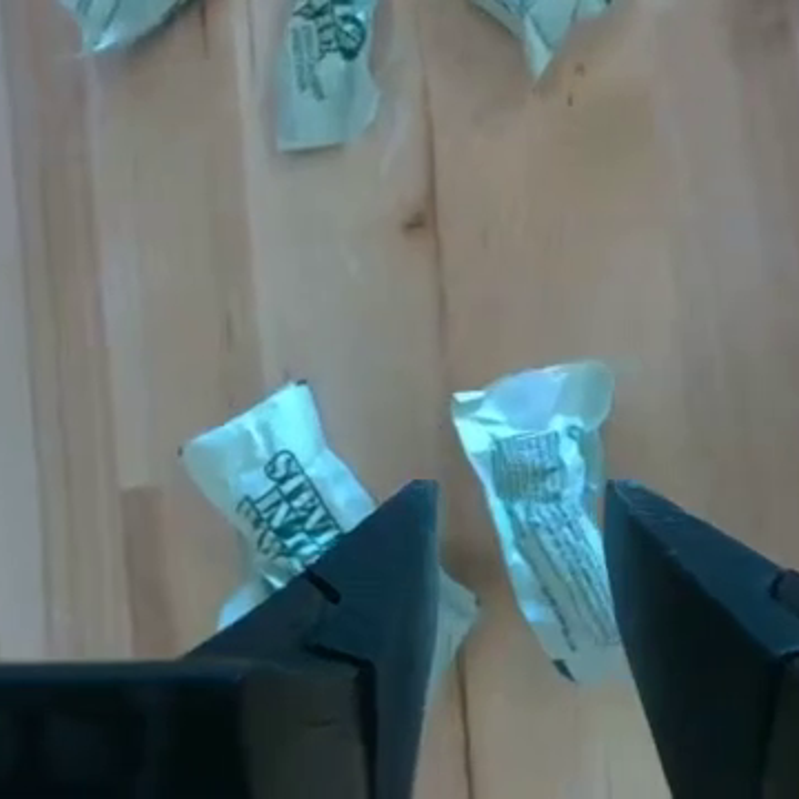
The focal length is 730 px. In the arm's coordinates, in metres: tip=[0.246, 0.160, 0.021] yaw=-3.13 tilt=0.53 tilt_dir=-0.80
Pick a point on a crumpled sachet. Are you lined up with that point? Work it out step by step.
Crumpled sachet: at (538, 533)
Going straight down, the gripper lands at: (570, 502)
Error right in the picture ≈ -0.006 m
Error up in the picture ≈ -0.006 m
Picture right, in the arm's axes = (cos(yaw), sin(yaw)) = (cos(-3.13), sin(-3.13)) = (-1.000, -0.012)
Picture up, in the arm's axes = (-sin(yaw), cos(yaw)) = (0.012, -1.000)
Move = error right * picture right + error up * picture up = -0.006 * (-1.000, -0.012) + (-0.006) * (0.012, -1.000) = (0.006, 0.006) m
Goal = tip + move = (0.246, 0.160) + (0.006, 0.006) = (0.252, 0.166) m
Length of the move = sqrt(0.006^2 + 0.006^2) = 0.008 m
Lined up (within 0.02 m)? 0.008 < 0.02, so yes
